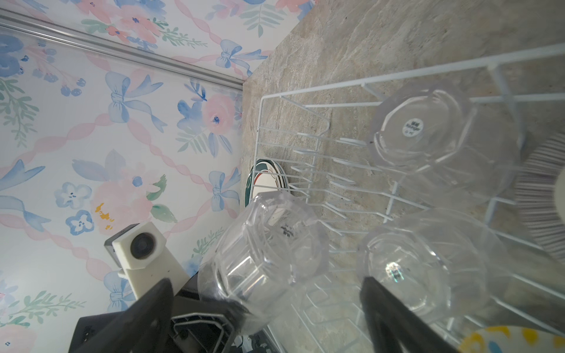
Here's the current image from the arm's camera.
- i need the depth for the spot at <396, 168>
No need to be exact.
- 15 cm
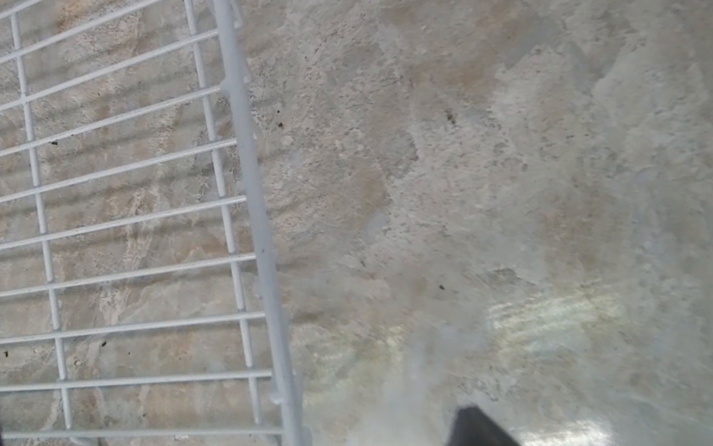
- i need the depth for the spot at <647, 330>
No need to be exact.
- 23 cm
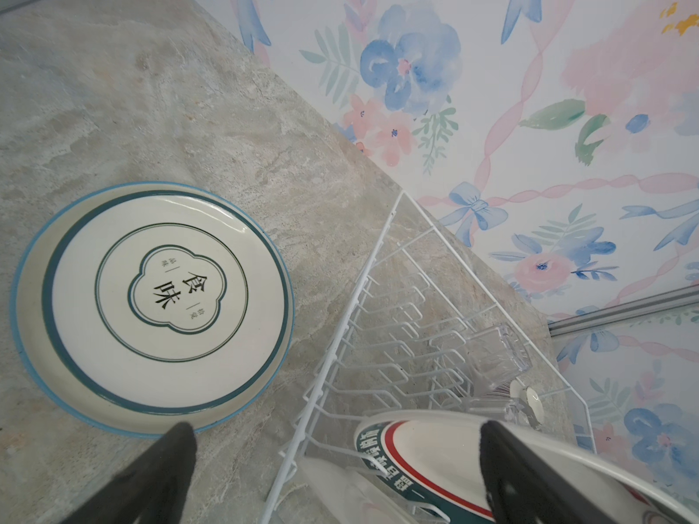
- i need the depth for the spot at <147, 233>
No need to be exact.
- 26 cm
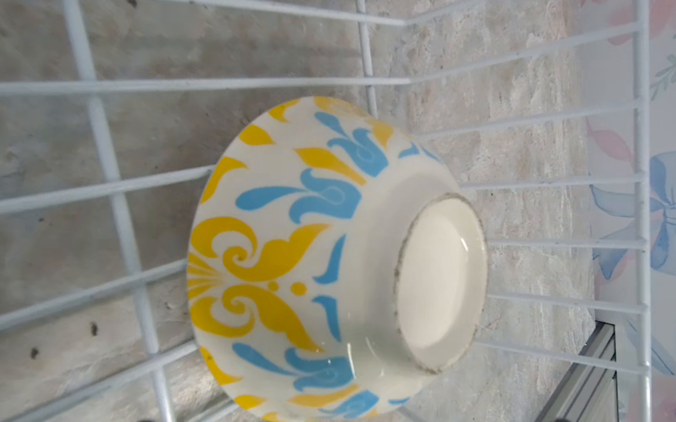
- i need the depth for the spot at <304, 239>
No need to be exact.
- 11 cm
